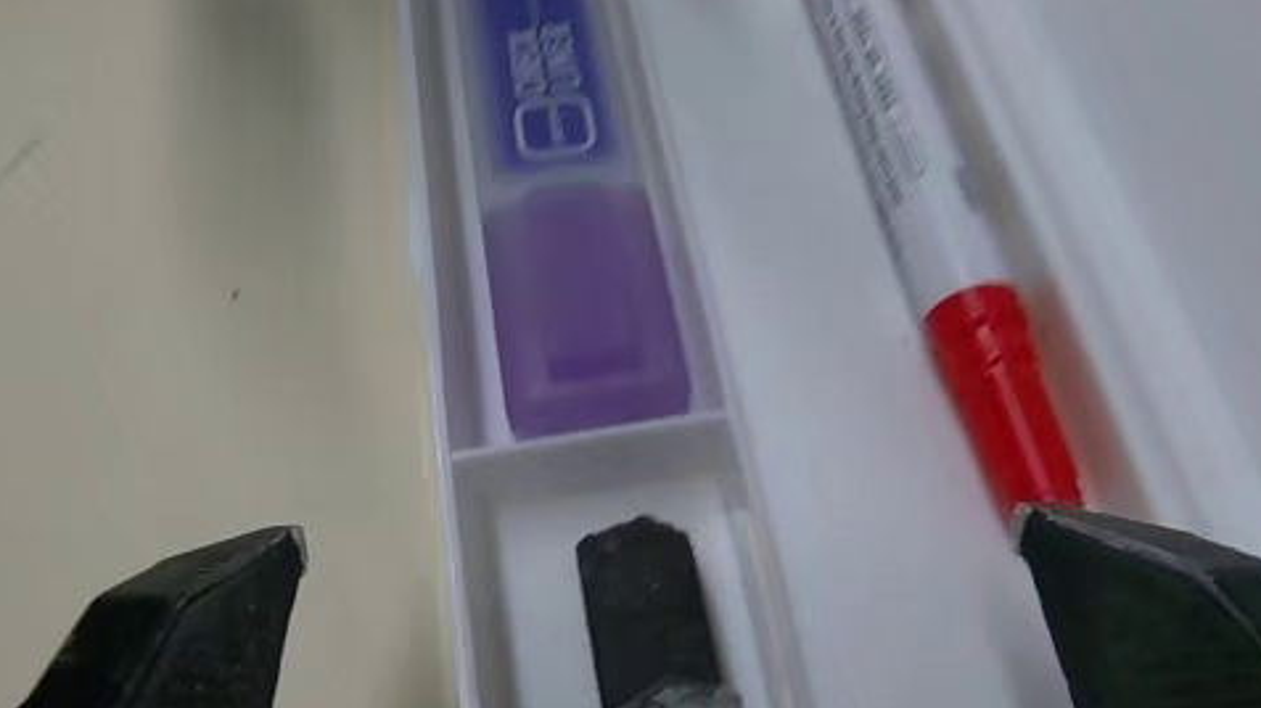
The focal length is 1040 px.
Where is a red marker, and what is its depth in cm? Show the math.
Position in the image: (968, 305)
Opposite edges: (877, 201), (961, 170)
Size in pixels = √((961 - 877)² + (201 - 170)²) = 90 px
True size ≈ 1.3 cm
Distance = focal length × true size / size in pixels = 1040 × 1.3 / 90 = 15.0 cm
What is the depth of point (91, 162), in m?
0.18
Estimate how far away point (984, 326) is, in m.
0.14
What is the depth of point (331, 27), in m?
0.19
